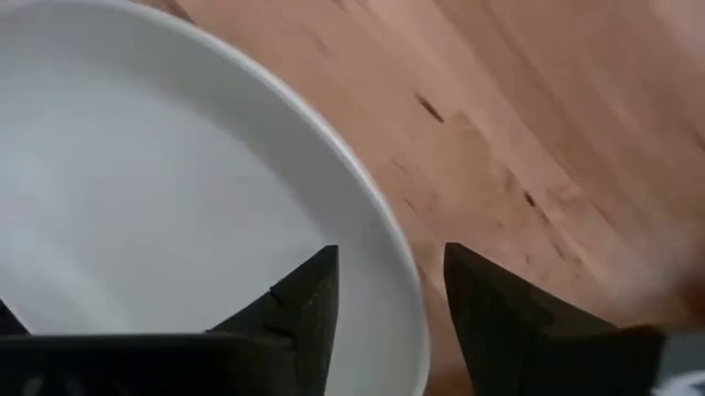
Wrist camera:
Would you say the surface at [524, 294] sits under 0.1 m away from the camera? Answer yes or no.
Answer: Yes
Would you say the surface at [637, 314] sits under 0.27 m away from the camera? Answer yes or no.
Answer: Yes
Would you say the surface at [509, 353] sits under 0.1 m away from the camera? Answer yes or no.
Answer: Yes
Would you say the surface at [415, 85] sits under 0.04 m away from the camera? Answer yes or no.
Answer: No
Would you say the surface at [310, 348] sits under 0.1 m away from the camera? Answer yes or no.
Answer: Yes
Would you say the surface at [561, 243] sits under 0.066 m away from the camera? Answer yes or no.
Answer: No
